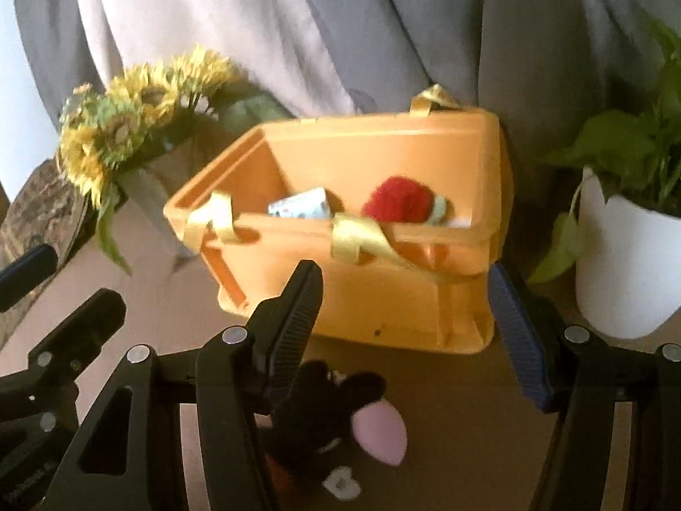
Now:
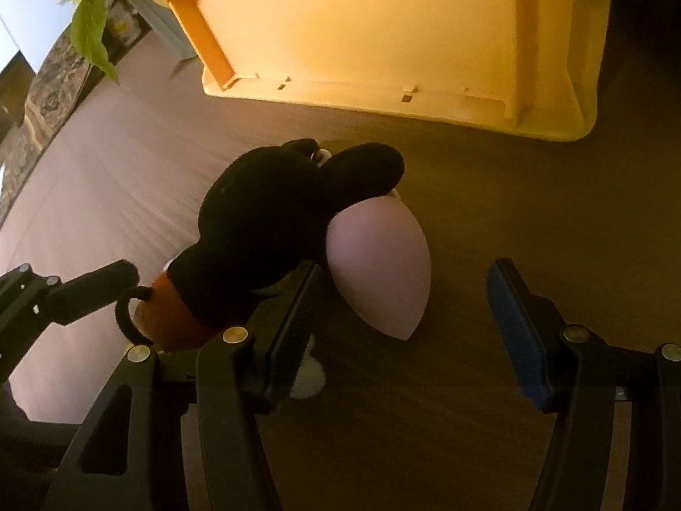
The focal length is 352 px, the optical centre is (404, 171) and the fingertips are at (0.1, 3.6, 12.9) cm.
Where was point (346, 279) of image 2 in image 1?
[364, 446]
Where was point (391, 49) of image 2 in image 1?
[366, 308]
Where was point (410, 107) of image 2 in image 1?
[379, 339]
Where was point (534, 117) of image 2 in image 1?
[454, 340]
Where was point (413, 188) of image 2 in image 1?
[390, 392]
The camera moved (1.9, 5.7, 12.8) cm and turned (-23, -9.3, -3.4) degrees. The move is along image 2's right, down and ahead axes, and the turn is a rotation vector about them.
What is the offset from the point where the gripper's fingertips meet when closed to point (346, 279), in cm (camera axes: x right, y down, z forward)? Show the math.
Same point in image 1: (364, 446)
Lens distortion: too large to triangulate
Depth by eye ~ 11.9 cm
Right of the camera ~ -2.0 cm
Down from the camera ~ 3.8 cm
Offset = (right, down, depth) - fingertips = (-2.0, 3.8, 11.9) - (0.1, 3.6, 12.9) = (-2.1, 0.2, -1.0) cm
Between the fingers? maybe
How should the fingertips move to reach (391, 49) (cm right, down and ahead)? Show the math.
Same point in image 1: (366, 308)
Lens distortion: too large to triangulate
Depth by eye ~ 17.2 cm
Right of the camera ~ -0.7 cm
Down from the camera ~ -6.2 cm
Offset = (right, down, depth) - fingertips = (-0.7, -6.2, 17.2) - (0.1, 3.6, 12.9) = (-0.8, -9.8, 4.3) cm
Between the fingers? no
